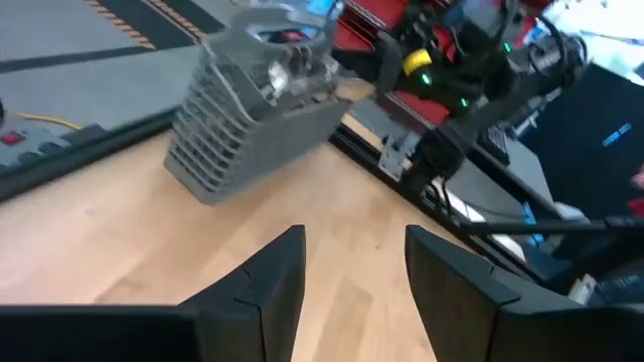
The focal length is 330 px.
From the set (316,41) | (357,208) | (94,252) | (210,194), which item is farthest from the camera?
(357,208)

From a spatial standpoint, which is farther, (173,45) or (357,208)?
(173,45)

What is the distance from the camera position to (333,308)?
0.38 metres

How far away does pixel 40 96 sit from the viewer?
4.506 feet

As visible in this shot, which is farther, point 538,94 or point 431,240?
point 538,94

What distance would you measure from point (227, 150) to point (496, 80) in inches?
14.29

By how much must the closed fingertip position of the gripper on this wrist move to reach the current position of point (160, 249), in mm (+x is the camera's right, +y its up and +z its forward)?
(-168, -44, 203)

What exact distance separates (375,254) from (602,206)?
3282mm

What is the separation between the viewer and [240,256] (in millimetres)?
358

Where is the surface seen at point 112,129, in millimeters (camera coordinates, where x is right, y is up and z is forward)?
(-237, 62, 361)

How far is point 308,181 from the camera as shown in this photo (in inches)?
20.72

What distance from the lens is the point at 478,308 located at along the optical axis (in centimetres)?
6.4

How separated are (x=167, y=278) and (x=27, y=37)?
1.96 metres

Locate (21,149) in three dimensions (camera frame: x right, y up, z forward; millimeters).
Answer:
(-509, 59, 542)

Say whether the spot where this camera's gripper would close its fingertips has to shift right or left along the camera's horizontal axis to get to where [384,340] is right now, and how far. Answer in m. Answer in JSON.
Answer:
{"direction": "right", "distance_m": 0.062}

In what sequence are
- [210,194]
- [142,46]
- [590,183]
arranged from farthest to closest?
1. [590,183]
2. [142,46]
3. [210,194]

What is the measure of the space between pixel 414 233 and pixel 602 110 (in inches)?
160.28

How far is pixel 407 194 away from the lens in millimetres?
656

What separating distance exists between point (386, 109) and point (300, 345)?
2397 millimetres

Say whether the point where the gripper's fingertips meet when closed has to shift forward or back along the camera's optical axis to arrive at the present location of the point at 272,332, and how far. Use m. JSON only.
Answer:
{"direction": "back", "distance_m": 0.042}

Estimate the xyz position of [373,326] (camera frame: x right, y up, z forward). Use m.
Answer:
(0.060, -0.172, 0.393)

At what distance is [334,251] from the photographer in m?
0.45

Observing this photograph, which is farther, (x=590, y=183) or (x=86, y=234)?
(x=590, y=183)

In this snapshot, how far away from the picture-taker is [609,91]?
3.12 m

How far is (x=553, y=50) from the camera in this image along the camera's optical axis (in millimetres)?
508

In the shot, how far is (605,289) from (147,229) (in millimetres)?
791

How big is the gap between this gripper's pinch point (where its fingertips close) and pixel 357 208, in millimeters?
443
